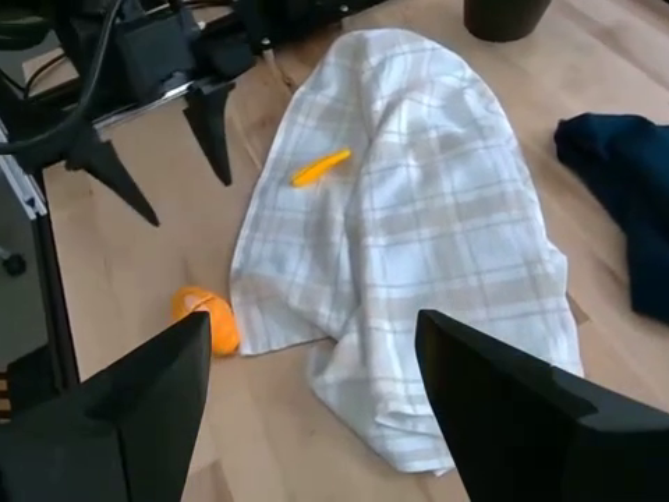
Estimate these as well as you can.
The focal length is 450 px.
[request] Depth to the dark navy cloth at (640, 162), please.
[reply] It's about 372 mm away.
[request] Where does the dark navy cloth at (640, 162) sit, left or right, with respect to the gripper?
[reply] That's right.
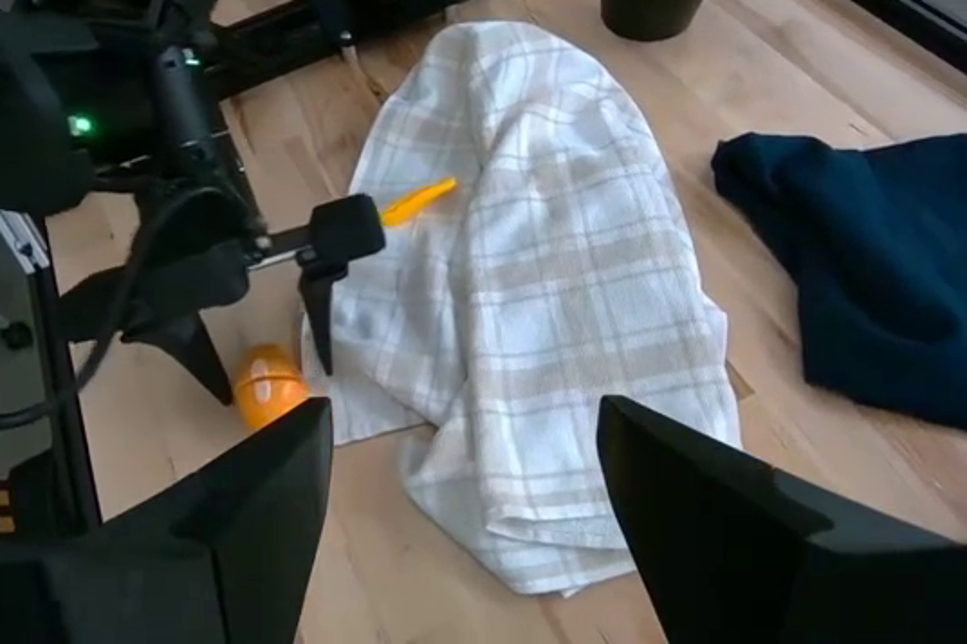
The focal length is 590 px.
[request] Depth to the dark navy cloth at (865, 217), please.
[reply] It's about 375 mm away.
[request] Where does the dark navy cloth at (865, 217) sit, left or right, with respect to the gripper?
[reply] That's right.
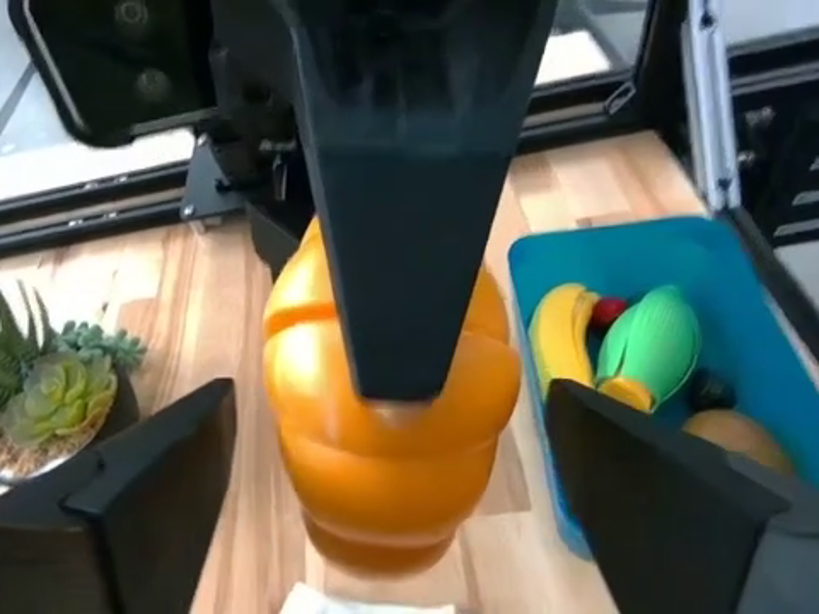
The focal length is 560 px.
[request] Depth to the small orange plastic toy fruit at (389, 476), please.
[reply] It's about 88 mm away.
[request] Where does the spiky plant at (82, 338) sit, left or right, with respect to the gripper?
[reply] That's left.
